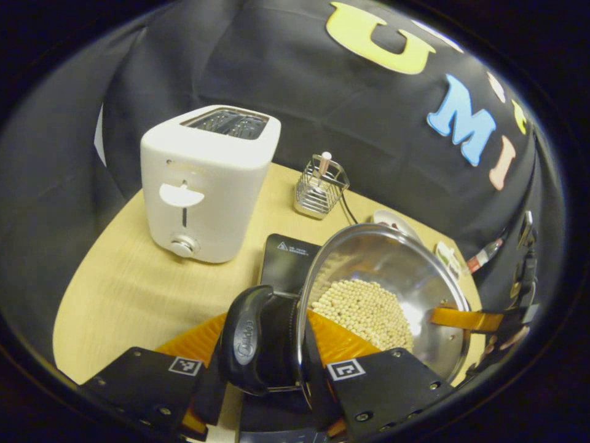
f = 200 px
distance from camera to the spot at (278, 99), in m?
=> 0.419m, roughly.
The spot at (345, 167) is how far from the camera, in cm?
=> 57.3cm from the camera.
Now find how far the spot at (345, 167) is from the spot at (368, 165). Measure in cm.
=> Straight line: 7.7cm.
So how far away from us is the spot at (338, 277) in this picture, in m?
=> About 0.230m from the camera.
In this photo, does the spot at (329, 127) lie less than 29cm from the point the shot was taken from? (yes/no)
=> no
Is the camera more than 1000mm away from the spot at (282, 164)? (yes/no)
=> no
